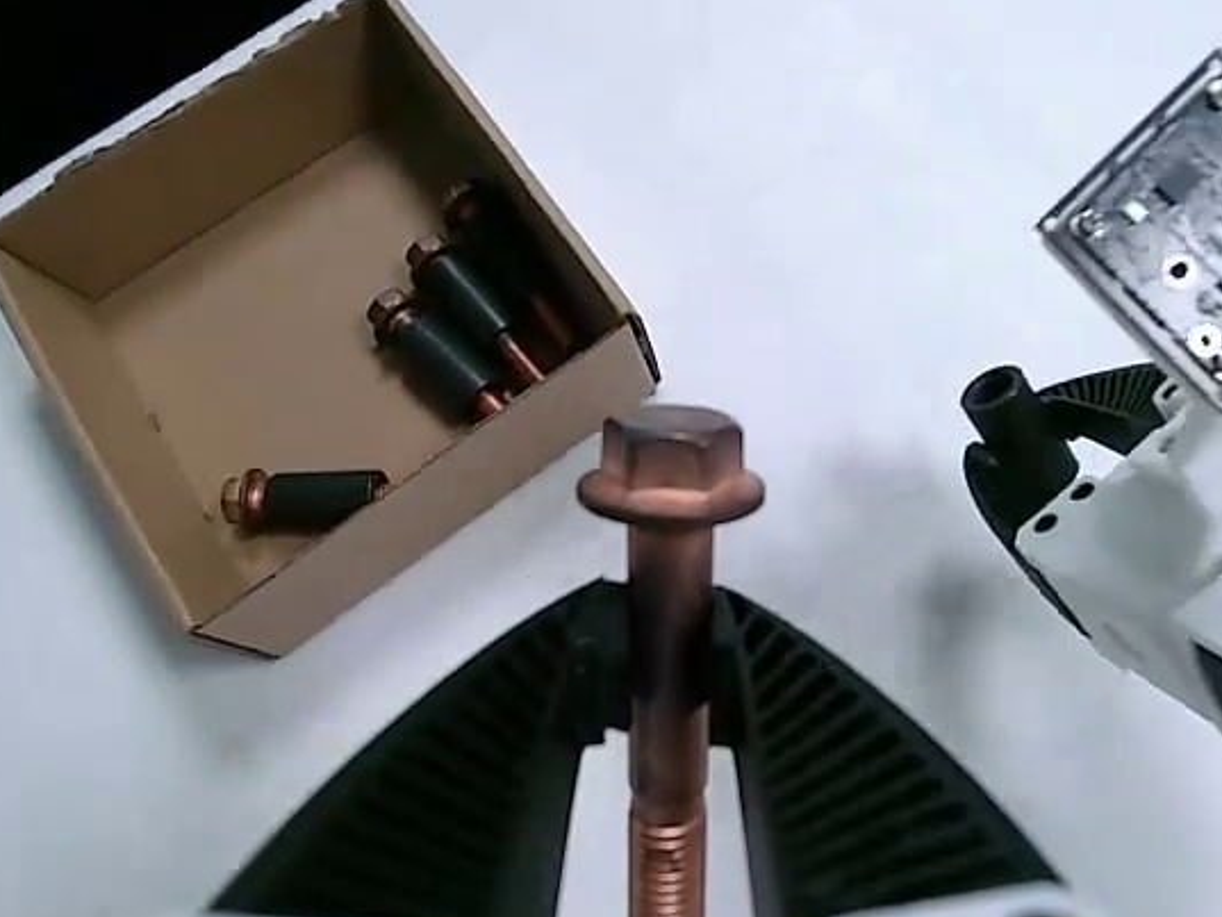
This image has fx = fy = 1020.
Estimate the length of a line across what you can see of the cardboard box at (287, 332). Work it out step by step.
Actual size ≈ 15.3 cm
Edge pixels: (91, 471), (524, 165)
Size in the image = √((524 − 91)² + (471 − 165)²) = 530 px
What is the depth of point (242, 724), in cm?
32.2
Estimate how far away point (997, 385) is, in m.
0.271
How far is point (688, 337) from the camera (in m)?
0.356
